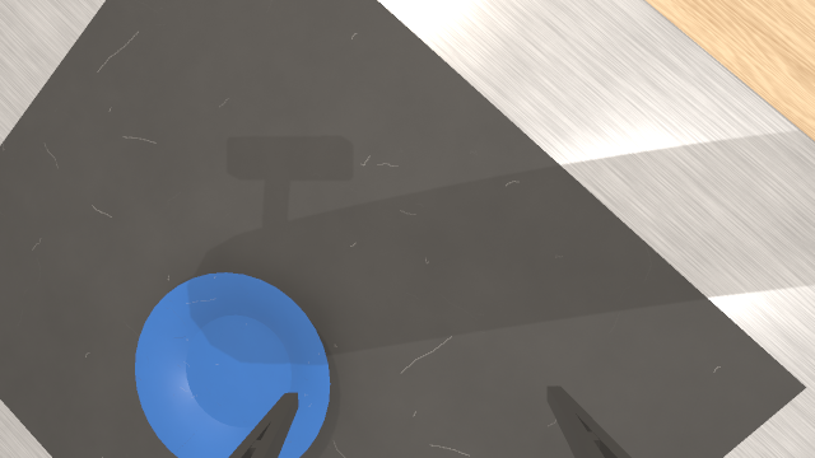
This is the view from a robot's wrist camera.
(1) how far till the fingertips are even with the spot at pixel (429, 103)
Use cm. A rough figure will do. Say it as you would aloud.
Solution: Twenty centimetres
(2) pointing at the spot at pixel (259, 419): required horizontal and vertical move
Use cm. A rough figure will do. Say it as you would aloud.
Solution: Twelve centimetres to the left, twelve centimetres down
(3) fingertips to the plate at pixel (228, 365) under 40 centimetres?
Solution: Yes
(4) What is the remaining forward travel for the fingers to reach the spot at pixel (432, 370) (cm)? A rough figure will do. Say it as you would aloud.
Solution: Seventeen centimetres
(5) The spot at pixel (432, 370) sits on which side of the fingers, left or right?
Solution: Right
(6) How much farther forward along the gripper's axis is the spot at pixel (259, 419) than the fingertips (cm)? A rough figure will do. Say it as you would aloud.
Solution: Eighteen centimetres
